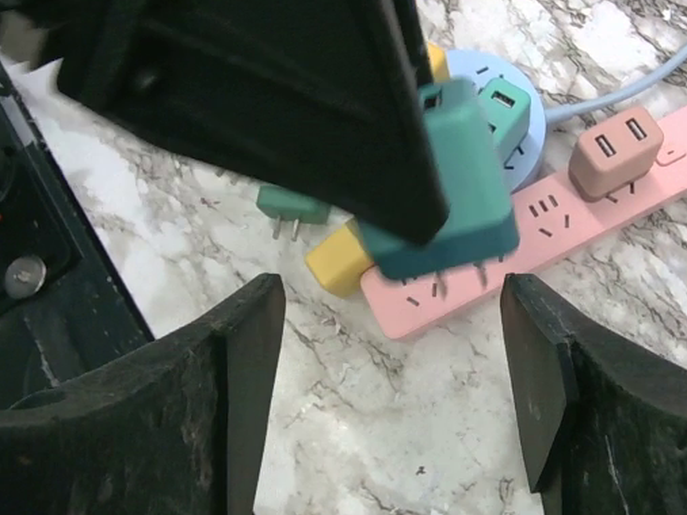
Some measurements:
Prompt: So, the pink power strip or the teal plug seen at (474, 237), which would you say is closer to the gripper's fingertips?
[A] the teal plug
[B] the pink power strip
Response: [A]

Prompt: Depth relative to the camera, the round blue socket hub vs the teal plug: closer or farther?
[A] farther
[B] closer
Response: [A]

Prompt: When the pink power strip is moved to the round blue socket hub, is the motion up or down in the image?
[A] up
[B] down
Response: [A]

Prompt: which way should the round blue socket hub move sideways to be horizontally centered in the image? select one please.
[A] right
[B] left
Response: [B]

